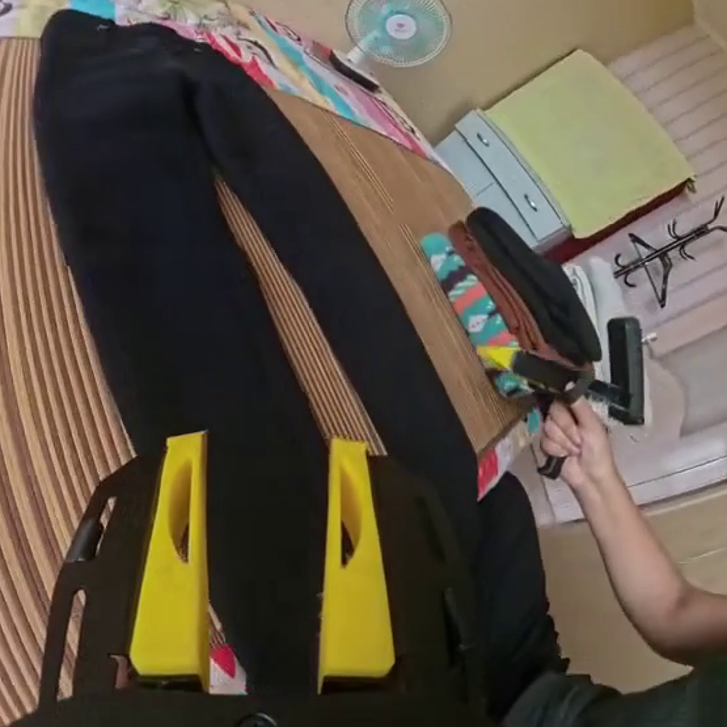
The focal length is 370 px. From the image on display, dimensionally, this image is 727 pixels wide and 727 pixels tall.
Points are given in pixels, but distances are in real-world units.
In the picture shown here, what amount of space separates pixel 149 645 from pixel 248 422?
21.6 cm

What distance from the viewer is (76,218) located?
22.0 cm

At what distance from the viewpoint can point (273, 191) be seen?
1.358 ft

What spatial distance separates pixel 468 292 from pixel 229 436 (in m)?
0.51

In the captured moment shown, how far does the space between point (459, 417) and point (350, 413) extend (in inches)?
7.49

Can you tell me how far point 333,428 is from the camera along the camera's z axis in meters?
0.33

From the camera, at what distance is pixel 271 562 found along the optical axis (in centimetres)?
21.6

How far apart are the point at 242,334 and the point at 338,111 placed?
2.466 feet

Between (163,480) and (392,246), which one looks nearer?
(163,480)

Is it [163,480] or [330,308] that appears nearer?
[163,480]

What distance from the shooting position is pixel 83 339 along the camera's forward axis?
200 mm

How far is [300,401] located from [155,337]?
13.3 centimetres

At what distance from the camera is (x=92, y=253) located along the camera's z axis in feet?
0.72

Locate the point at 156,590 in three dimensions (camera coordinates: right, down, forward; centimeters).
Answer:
(-4.0, 4.5, 5.7)

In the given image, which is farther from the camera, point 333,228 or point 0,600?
point 333,228

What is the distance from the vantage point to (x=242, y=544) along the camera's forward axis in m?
0.21

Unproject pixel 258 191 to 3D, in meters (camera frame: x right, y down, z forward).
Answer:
(-0.109, -0.200, 0.396)

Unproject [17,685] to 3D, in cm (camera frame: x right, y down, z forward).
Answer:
(-16.8, 15.7, 7.9)

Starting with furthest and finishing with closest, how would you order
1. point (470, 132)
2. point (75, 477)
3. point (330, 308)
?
1. point (470, 132)
2. point (330, 308)
3. point (75, 477)

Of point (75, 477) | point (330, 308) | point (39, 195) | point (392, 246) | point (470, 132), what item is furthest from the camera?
point (470, 132)

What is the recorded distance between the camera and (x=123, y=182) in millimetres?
264

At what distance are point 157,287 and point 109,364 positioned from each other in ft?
0.25

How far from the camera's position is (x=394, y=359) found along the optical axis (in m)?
0.43
